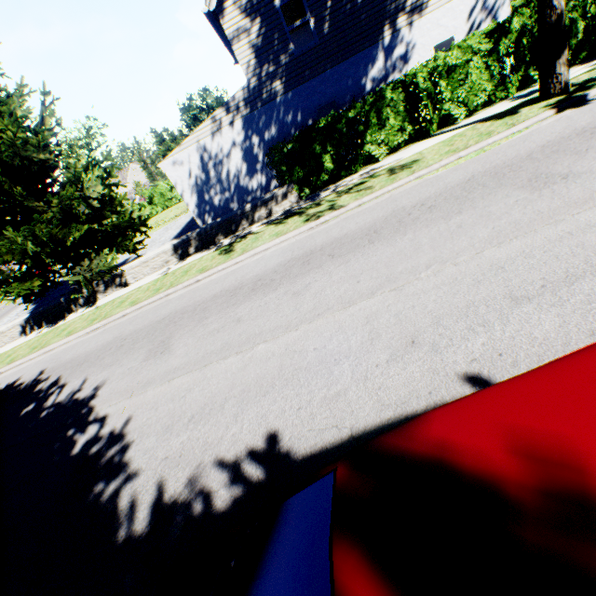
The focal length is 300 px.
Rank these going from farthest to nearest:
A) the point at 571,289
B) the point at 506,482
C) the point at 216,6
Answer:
the point at 216,6 > the point at 571,289 > the point at 506,482

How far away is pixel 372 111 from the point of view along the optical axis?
10.1 m

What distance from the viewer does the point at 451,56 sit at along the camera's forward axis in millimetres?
9297

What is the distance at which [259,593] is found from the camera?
3.59 feet

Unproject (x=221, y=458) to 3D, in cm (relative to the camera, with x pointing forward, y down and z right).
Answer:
(342, 184, -88)

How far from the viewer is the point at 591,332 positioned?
9.02 ft

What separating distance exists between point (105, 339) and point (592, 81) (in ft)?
48.9

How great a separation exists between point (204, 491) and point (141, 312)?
722 centimetres

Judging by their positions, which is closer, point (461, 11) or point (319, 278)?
point (319, 278)

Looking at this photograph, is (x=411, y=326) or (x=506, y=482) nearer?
(x=506, y=482)

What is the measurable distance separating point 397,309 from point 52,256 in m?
12.8

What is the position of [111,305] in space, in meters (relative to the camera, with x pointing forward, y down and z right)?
(10.84, 0.29, -6.79)

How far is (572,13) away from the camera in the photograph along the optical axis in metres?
9.06

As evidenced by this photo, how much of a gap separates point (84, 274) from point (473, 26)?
1771cm

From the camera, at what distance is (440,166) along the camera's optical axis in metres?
7.87

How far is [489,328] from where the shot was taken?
10.7ft

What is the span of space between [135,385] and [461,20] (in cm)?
1651

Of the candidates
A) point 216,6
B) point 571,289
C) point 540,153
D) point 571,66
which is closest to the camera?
point 571,289

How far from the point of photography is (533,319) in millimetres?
3113

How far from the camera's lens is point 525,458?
0.88 meters

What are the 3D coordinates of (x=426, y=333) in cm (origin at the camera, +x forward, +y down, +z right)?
(358, 43, 154)

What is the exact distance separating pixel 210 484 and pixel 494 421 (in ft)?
10.3

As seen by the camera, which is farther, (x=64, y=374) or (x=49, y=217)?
(x=49, y=217)
